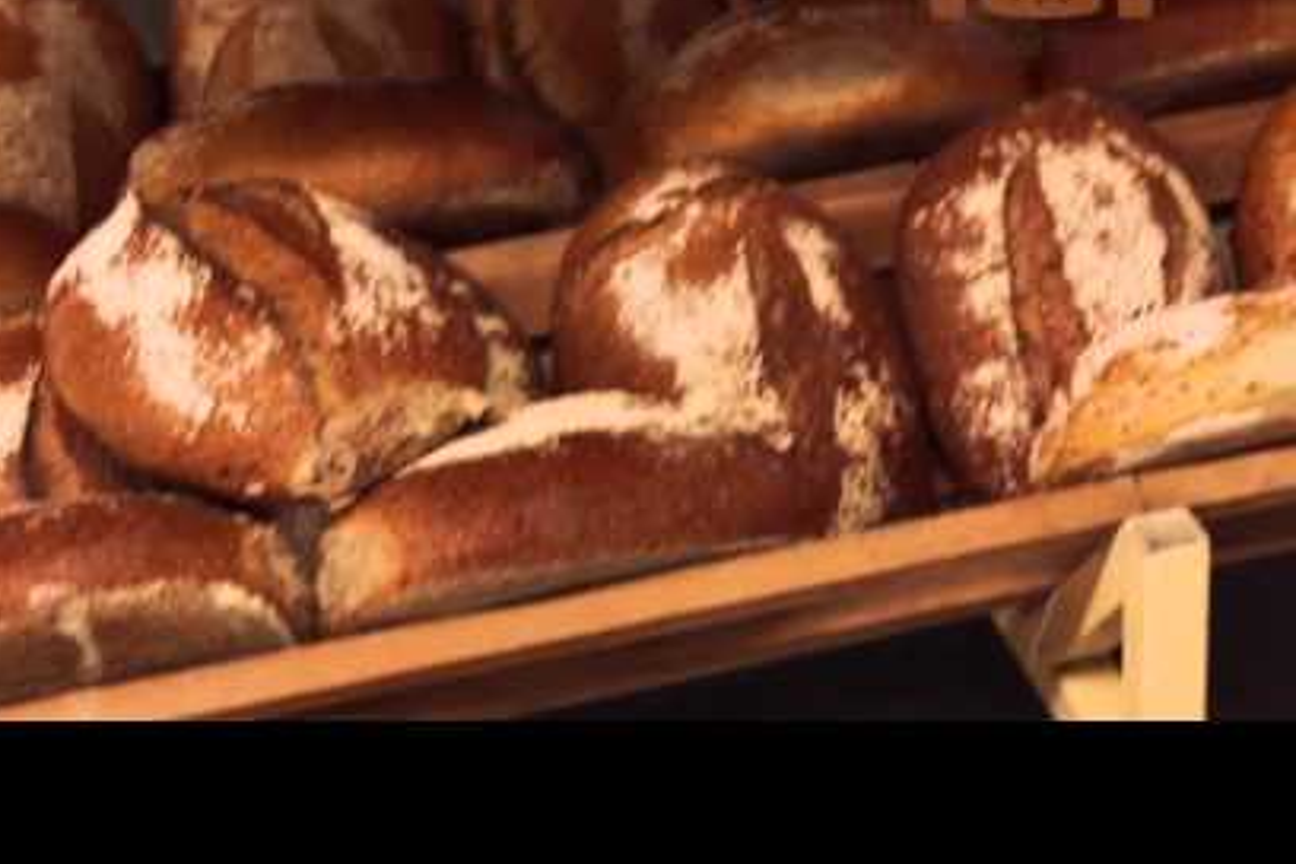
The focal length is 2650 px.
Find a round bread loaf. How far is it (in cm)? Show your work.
Position in the image: (274, 347)
Opposite edges: (46, 322), (528, 373)
Span in pixels = √((528 − 46)² + (373 − 322)²) = 485 px
True span ≈ 24.0 cm
Depth = focal length × true span / span in pixels = 2650 × 24.0 / 485 = 131.1 cm
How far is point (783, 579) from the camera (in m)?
1.195
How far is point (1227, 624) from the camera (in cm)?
146.1
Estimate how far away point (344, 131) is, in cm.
146.8
